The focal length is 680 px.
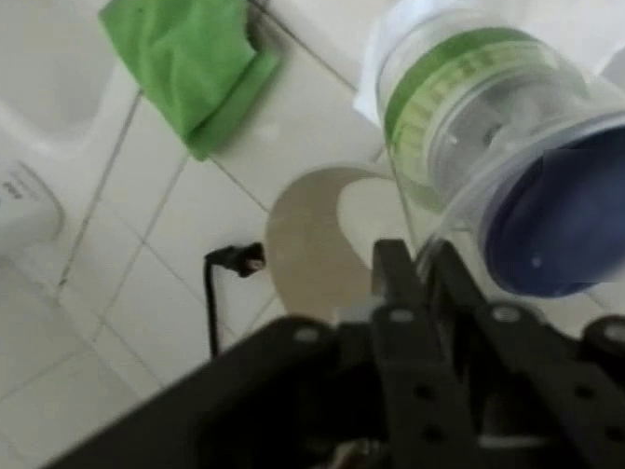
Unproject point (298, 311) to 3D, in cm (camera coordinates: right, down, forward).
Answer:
(-0.8, 4.5, 40.1)

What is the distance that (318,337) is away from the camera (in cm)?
12.0

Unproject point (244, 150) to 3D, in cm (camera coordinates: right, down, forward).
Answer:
(-4.7, -5.7, 46.3)

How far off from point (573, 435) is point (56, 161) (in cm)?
55.2

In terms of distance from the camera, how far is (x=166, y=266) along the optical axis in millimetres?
543

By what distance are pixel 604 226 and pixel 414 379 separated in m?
0.08

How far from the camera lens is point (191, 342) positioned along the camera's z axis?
0.56m

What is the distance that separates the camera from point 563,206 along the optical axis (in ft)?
0.53

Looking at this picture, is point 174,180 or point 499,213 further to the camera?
point 174,180

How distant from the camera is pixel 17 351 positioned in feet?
1.95

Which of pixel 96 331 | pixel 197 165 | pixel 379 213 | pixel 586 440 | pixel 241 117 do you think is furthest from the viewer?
pixel 96 331

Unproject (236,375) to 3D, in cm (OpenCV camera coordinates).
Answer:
(-1.2, 2.2, 10.9)

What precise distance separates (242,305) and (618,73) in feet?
0.98

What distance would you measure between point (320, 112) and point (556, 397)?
33.9 centimetres

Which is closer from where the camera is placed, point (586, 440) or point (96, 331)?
point (586, 440)

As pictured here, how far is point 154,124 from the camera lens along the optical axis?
500mm

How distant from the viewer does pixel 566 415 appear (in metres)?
0.09

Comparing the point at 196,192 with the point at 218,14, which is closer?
the point at 218,14

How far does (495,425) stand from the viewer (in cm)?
12.1

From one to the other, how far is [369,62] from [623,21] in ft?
0.36

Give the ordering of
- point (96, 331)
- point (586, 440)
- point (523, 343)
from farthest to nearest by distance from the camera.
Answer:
point (96, 331)
point (523, 343)
point (586, 440)

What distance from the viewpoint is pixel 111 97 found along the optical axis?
514 millimetres

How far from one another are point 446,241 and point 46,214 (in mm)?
491
